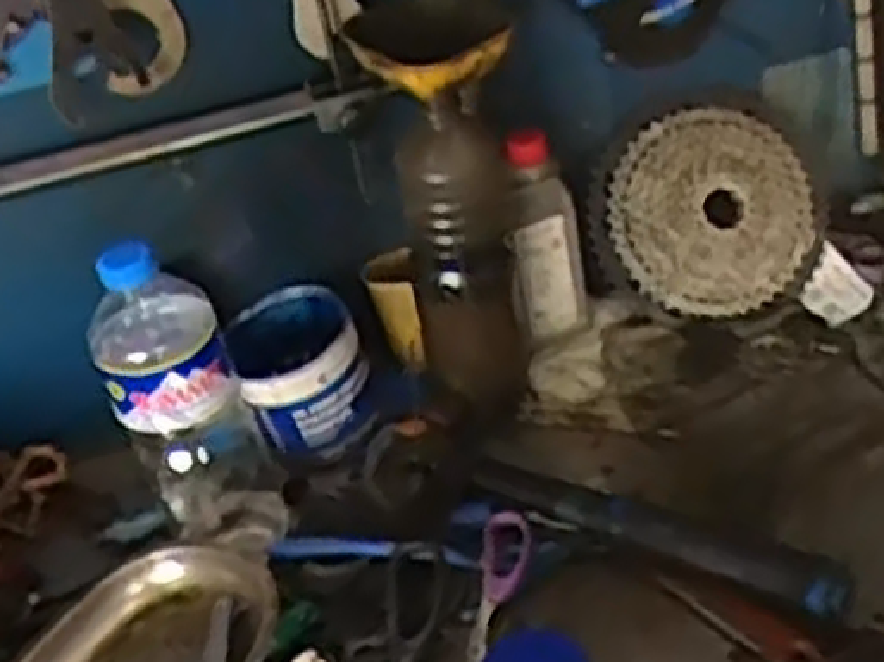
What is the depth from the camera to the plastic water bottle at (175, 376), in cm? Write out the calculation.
Edges: (139, 242), (260, 549)
True size across the line of sight ≈ 21.4 cm
Size in the image = √((260 - 139)² + (549 - 242)²) = 330 px
Focal length ≈ 1250 px
Distance = focal length · true size / size in the image = 1250 · 21.4 / 330 = 81.1 cm
